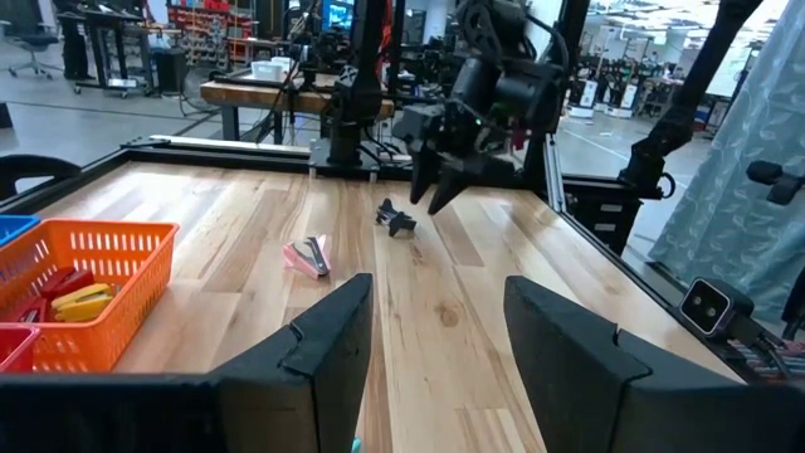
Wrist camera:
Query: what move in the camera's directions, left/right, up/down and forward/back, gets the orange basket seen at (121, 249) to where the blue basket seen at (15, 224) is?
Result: 0.071 m to the left, 0.023 m up, 0.029 m back
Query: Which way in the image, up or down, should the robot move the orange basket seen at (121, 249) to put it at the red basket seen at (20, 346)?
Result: down
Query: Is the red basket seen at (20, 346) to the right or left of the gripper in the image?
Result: left
